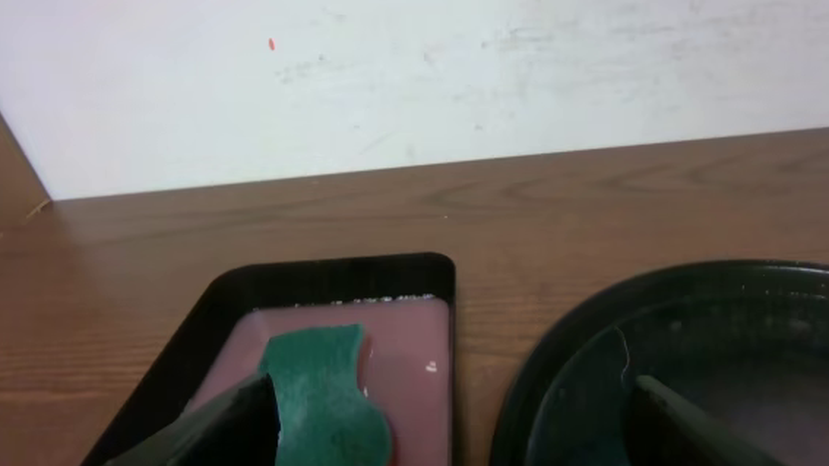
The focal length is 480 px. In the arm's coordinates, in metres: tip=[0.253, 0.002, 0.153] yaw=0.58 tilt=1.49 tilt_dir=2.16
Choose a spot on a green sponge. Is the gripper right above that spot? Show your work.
Green sponge: at (335, 437)
Where the gripper would land: below the image
Error right in the image ≈ -0.071 m
Error up in the image ≈ 0.090 m
Image right, in the arm's axes = (cos(yaw), sin(yaw)) = (cos(0.58), sin(0.58)) = (0.836, 0.548)
Image up, in the arm's axes = (-sin(yaw), cos(yaw)) = (-0.548, 0.836)
Move = error right · image right + error up · image up = -0.071 · (0.836, 0.548) + 0.090 · (-0.548, 0.836) = (-0.109, 0.036) m
New position = tip + move = (0.253, 0.002) + (-0.109, 0.036) = (0.144, 0.038) m
Distance to move = √((-0.109)² + 0.036²) = 0.115 m
Lined up (within 0.02 m)? 0.115 ≥ 0.02, so no
